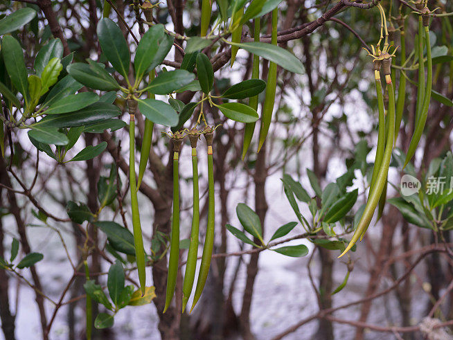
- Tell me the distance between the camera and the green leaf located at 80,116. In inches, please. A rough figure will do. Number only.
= 28
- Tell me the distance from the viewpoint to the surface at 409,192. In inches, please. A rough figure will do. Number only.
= 40
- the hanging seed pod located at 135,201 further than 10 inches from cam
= Yep
